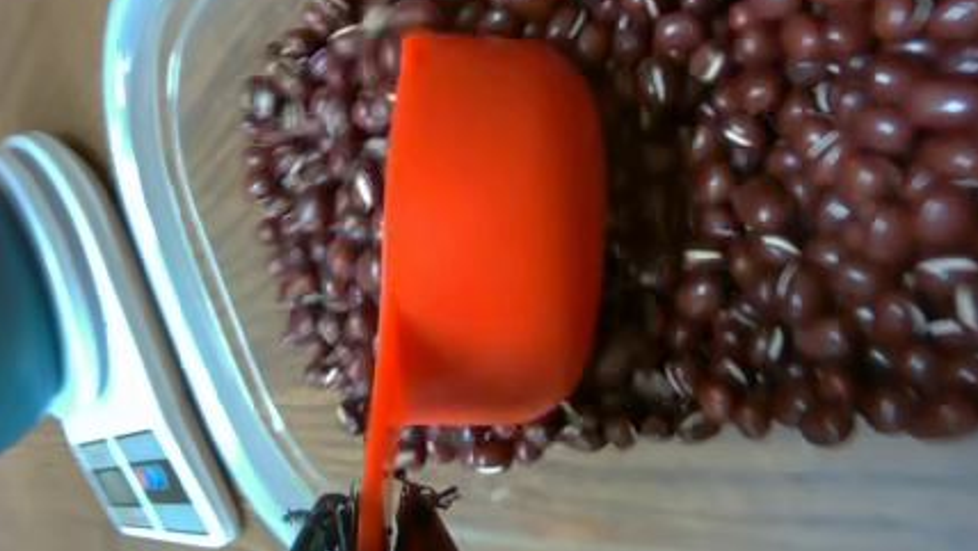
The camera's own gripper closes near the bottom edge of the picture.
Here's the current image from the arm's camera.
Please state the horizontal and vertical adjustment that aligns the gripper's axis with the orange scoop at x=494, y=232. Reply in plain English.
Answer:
The in-plane displacement from the gripper axis to the orange scoop at x=494, y=232 amounts to 0.5 inches to the right and 1.4 inches up.
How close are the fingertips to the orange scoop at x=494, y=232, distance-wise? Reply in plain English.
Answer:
The orange scoop at x=494, y=232 lies roughly 1.6 inches from the fingertips.
